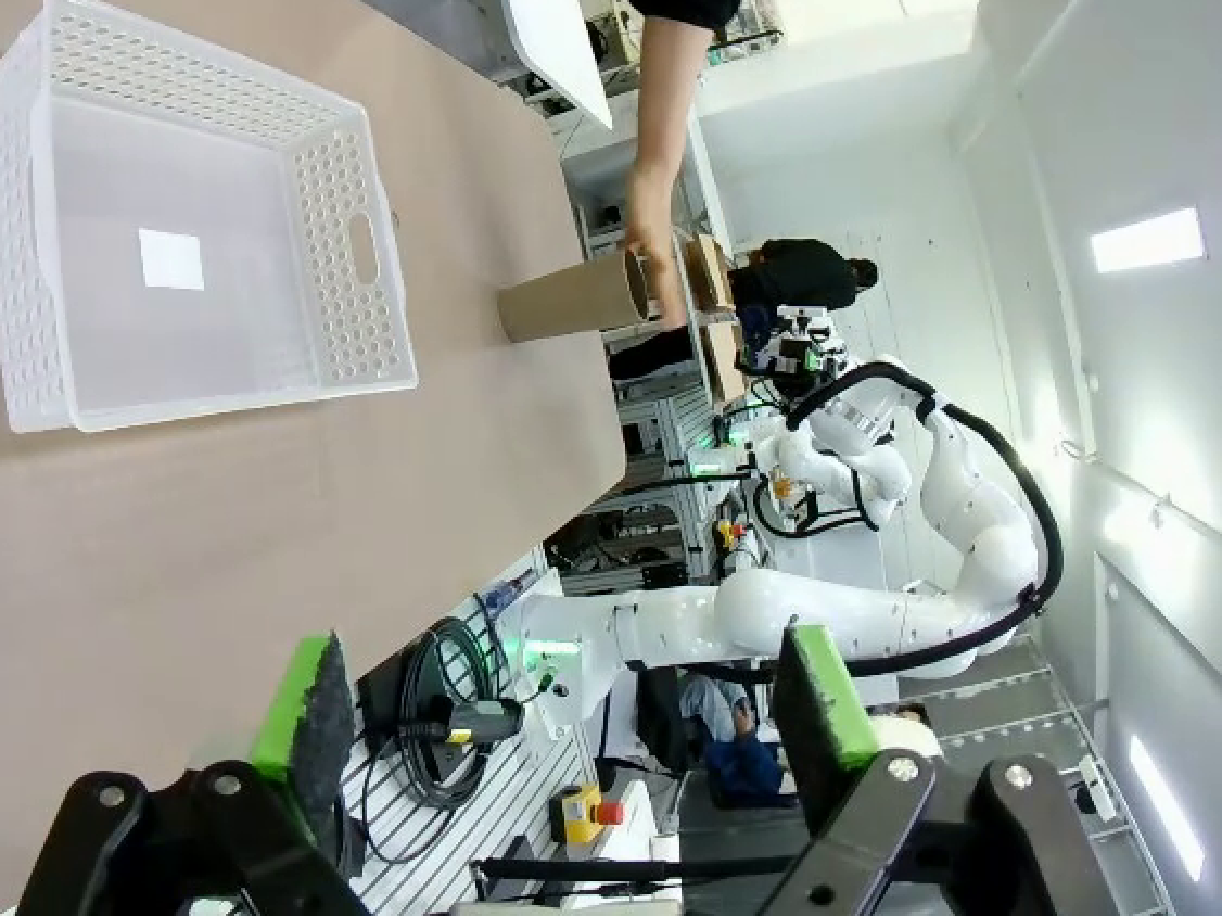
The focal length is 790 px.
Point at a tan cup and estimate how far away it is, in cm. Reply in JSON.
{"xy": [593, 296], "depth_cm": 84.1}
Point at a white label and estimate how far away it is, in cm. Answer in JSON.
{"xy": [172, 263], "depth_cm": 43.3}
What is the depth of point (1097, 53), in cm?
242.1
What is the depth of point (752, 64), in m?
3.888
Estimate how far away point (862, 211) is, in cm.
428.9
